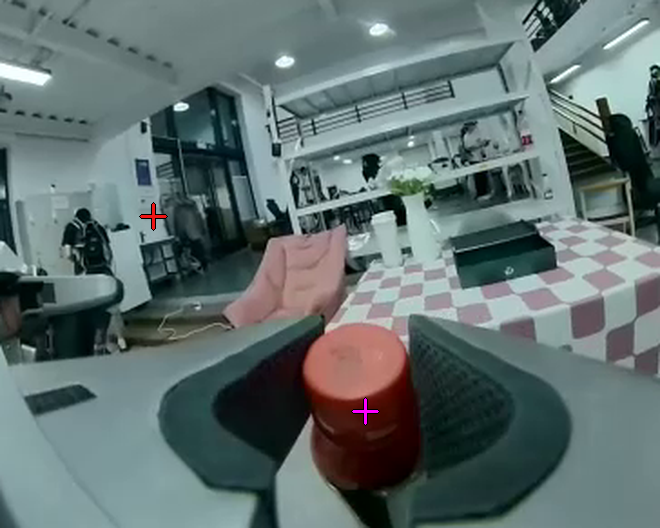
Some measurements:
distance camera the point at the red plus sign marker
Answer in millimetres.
Roughly 4308 millimetres

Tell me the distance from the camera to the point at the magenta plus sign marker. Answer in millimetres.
Roughly 98 millimetres

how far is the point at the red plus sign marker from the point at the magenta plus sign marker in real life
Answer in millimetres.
Roughly 5239 millimetres

